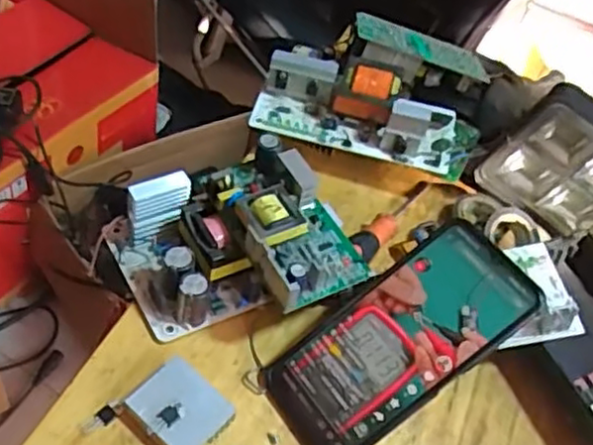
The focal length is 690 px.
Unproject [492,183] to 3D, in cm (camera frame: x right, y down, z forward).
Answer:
(15.9, -3.2, 59.1)

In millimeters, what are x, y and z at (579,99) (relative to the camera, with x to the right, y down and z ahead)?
(199, -88, 522)

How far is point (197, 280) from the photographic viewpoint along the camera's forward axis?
1.467 feet

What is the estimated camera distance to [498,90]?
0.671m

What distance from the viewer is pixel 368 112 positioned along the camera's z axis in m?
0.571

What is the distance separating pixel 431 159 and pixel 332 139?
80 mm

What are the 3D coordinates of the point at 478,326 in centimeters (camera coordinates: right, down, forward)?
(10.8, 6.2, 43.2)

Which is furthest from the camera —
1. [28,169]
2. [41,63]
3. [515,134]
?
[41,63]

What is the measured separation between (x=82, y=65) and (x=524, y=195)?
0.733m

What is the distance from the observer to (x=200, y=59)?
138.5 centimetres

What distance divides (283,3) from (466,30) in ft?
1.292

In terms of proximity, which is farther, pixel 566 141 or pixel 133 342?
pixel 566 141

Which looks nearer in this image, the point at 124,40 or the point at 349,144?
the point at 349,144

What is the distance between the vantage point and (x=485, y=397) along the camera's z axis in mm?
483

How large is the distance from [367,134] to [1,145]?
0.507 metres

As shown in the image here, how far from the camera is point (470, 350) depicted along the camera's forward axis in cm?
42.9

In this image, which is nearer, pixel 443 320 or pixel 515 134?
pixel 443 320

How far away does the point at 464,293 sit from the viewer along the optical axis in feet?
1.451

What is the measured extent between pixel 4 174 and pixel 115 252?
0.473 meters

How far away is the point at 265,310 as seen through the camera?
0.494 metres

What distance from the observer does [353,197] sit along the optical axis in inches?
22.95

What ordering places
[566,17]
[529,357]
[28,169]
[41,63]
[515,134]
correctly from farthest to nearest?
[566,17] > [41,63] > [28,169] > [515,134] > [529,357]

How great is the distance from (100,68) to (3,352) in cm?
46.4
